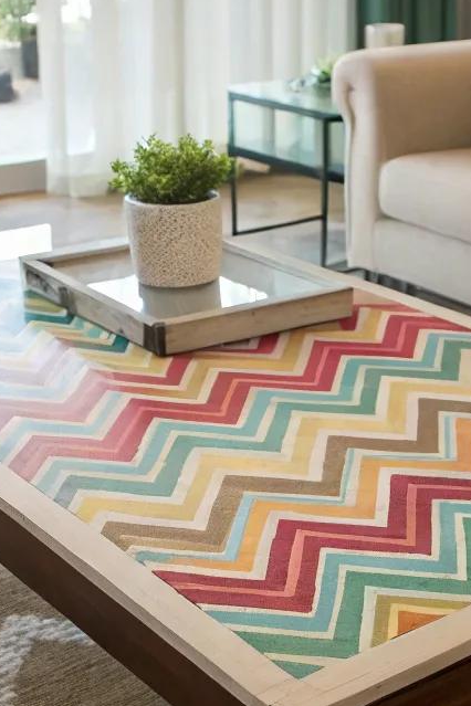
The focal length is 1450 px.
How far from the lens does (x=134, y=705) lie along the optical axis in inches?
82.0

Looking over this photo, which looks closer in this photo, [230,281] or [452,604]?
[452,604]

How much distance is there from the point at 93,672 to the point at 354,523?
689 mm

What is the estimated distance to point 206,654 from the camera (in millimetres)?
1377

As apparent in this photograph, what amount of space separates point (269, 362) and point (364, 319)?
0.25m

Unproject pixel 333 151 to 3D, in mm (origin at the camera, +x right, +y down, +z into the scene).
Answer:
(277, -569, 4082)

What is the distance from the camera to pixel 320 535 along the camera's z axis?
161 centimetres

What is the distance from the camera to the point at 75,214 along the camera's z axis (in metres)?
4.75

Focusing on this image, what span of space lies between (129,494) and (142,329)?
21.1 inches

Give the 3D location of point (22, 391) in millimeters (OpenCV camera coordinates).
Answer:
(-296, 53, 2046)

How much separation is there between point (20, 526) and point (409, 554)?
45 cm

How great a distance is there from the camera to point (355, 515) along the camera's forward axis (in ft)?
5.43

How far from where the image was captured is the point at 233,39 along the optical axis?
5.14 metres

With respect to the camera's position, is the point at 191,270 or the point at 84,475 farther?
the point at 191,270

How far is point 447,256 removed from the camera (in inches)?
136

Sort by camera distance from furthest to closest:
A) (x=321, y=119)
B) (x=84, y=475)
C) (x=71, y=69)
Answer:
(x=71, y=69), (x=321, y=119), (x=84, y=475)

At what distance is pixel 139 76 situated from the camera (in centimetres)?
497

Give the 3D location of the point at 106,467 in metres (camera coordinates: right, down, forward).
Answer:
(-0.16, 0.14, 1.80)

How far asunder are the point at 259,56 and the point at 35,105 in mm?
811

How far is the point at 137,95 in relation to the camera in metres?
4.99

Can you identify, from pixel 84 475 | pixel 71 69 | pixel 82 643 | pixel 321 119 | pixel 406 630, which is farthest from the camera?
pixel 71 69

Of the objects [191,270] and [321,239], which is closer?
[191,270]

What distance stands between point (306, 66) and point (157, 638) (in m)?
4.06
